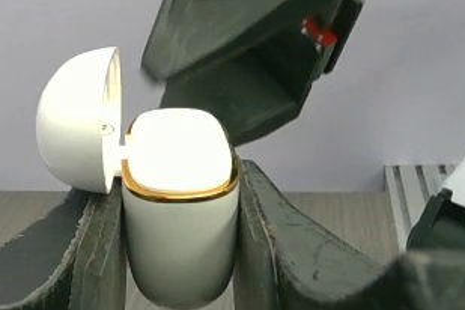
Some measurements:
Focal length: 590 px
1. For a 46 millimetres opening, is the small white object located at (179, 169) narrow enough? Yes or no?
Yes
